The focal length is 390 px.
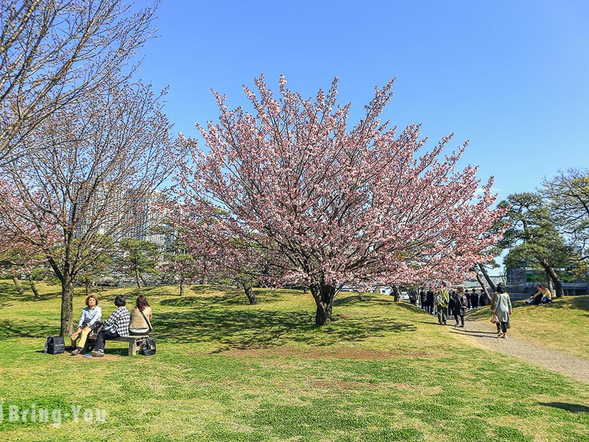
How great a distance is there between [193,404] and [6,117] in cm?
740

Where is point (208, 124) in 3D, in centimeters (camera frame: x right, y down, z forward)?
(-316, -356, 1436)

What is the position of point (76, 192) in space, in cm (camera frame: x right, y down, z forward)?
(-725, -95, 1306)

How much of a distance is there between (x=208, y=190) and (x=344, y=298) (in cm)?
1820

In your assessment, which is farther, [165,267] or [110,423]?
[165,267]

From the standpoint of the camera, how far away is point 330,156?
14.2m

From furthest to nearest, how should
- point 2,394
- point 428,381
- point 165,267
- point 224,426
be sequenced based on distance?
point 165,267 > point 428,381 > point 2,394 > point 224,426

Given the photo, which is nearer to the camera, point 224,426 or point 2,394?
point 224,426

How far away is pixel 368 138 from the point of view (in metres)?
14.2

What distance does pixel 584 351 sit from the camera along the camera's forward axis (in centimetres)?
1269

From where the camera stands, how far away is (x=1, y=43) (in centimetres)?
608

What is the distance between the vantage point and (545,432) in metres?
5.27

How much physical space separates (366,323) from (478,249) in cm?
572

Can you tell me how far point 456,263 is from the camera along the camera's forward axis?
13931 mm

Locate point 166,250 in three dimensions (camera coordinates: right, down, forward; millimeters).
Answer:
(-11373, 2572, 34592)

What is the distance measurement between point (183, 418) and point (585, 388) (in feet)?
26.1

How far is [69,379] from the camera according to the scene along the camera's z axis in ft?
25.2

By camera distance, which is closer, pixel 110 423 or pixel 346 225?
pixel 110 423

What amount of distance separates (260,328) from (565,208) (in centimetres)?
2300

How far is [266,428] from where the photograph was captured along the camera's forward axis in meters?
5.25

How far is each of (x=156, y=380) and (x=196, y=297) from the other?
77.1ft

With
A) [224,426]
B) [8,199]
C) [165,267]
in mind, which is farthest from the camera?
[165,267]

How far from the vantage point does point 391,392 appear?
727 cm
